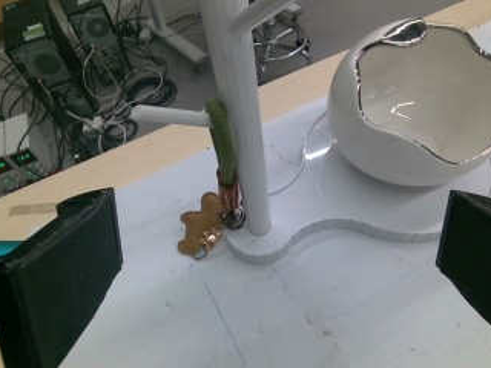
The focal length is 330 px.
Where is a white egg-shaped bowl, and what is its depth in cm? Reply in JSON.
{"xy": [421, 101], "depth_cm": 29.8}
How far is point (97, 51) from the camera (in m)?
1.431
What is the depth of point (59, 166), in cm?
126.8
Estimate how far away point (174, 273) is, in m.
0.276
